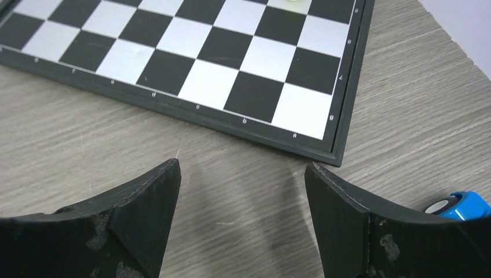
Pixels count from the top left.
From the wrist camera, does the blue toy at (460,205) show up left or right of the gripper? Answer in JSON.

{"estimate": "right"}

